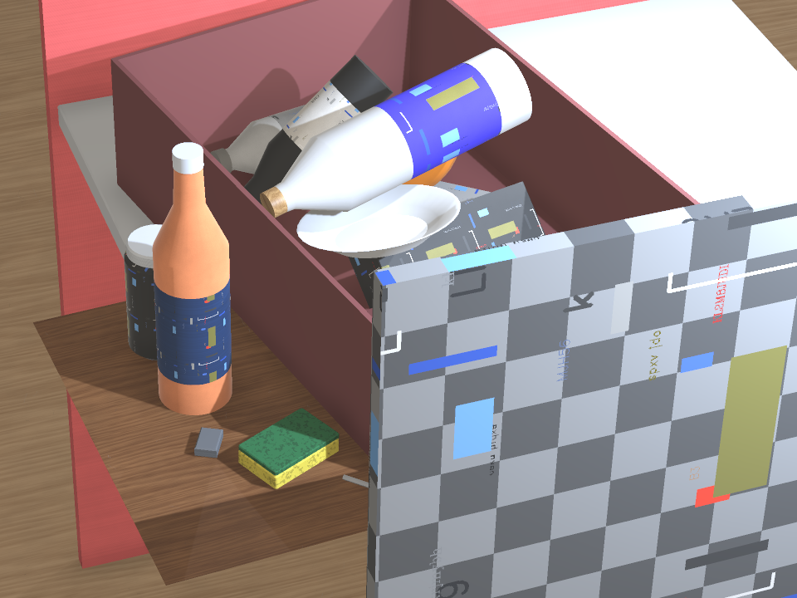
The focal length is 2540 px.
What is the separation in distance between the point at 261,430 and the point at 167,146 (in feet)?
1.199

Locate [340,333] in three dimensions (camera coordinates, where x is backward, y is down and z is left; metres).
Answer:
(-2.523, 0.034, 0.057)

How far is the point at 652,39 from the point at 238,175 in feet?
1.976

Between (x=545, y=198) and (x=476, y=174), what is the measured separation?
0.349ft

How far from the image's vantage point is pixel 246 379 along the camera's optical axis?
2.649 m

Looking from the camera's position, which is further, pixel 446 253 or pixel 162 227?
pixel 446 253

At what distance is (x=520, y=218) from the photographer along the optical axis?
2766 millimetres

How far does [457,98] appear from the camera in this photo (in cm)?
271.0

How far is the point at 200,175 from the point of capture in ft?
8.063

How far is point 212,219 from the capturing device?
2495 mm

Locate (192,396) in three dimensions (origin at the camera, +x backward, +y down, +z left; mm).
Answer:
(-2586, 100, 210)

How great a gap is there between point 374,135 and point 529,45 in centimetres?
56.9

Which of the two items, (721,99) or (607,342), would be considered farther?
(721,99)

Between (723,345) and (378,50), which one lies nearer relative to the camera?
(723,345)

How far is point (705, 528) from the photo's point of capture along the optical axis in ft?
7.178

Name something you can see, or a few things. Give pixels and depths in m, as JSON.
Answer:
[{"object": "plate", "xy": [382, 223], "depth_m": 2.706}, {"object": "block", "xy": [208, 442], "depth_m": 2.551}]

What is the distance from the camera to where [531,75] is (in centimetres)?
282.8

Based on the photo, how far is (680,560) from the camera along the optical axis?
7.219 ft
